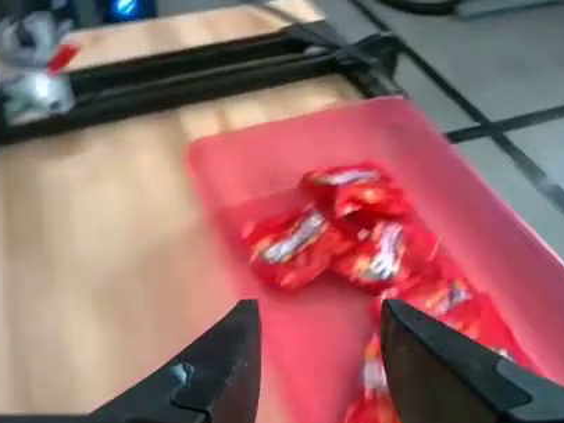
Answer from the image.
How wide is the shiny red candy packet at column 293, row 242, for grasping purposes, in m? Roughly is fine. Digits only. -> 0.06
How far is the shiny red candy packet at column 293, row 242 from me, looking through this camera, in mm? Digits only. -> 334
